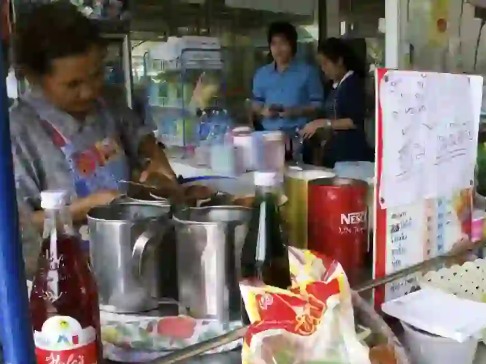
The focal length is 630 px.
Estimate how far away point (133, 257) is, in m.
0.748
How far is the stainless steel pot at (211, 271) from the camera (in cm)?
74.9
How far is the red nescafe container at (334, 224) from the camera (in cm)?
92.4
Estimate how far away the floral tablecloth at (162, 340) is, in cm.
73.7
